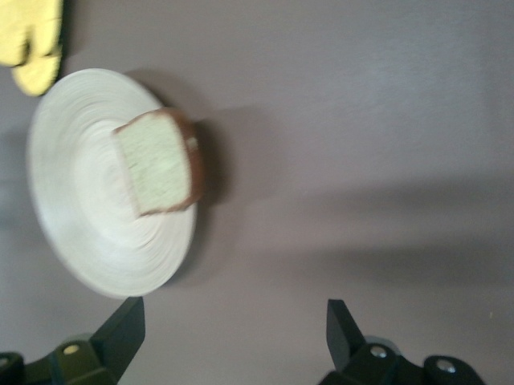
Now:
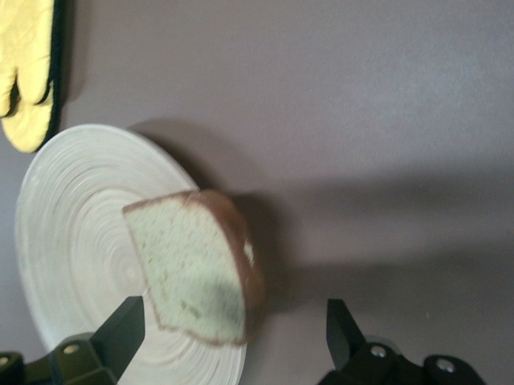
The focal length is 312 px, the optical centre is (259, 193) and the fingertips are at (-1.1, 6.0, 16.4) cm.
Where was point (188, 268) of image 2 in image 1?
[156, 161]
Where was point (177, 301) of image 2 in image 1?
[150, 189]
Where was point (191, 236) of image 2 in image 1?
[158, 137]
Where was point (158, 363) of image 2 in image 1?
[138, 247]
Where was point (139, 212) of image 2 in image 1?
[125, 130]
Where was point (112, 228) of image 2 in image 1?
[104, 152]
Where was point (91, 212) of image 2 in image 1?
[89, 139]
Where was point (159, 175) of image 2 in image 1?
[141, 105]
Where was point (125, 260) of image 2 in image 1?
[113, 175]
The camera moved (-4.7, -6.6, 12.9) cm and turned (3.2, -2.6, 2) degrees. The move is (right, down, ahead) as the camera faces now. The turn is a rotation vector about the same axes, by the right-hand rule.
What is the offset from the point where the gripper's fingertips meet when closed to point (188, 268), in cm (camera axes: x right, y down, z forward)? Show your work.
Same point in image 1: (156, 161)
Lens distortion: small
Without the rotation = (156, 161) rotated by (-3.2, 2.6, -2) degrees = (171, 182)
Shift in y = 182 - 268 = -86 px
Pixels from centre = 182 - 193 = -11 px
Depth = (focal length * move down - pixels from centre * move ahead) / shift = (312 * (-6.6) - (-11) * 12.9) / (-86) = (-2059.2 - (-141.9)) / (-86) = -1917.3 / (-86) = 22.3 cm
Right of the camera = (x - centre x) * depth / focal length = (188 - 259) * 22.3 / 312 = -5.1 cm
Down from the camera = (y - centre y) * depth / focal length = (268 - 193) * 22.3 / 312 = 5.4 cm
Offset = (right, down, depth) - fingertips = (-5.1, 5.4, 22.3) - (-1.1, 6.0, 16.4) = (-4.0, -0.6, 5.9) cm
Between the fingers? no
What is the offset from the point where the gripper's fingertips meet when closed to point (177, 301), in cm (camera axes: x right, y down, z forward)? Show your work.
Same point in image 1: (150, 189)
Lens distortion: small
Without the rotation = (150, 189) rotated by (-3.2, 2.6, -2) degrees = (166, 210)
Shift in y = 210 - 301 = -91 px
Pixels from centre = 210 - 193 = 17 px
Depth = (focal length * move down - pixels from centre * move ahead) / shift = (312 * (-6.6) - 17 * 12.9) / (-91) = (-2059.2 - 219.3) / (-91) = -2278.5 / (-91) = 25.0 cm
Right of the camera = (x - centre x) * depth / focal length = (177 - 259) * 25.0 / 312 = -6.6 cm
Down from the camera = (y - centre y) * depth / focal length = (301 - 193) * 25.0 / 312 = 8.7 cm
Offset = (right, down, depth) - fingertips = (-6.6, 8.7, 25.0) - (-1.1, 6.0, 16.4) = (-5.5, 2.7, 8.6) cm
Between the fingers? no
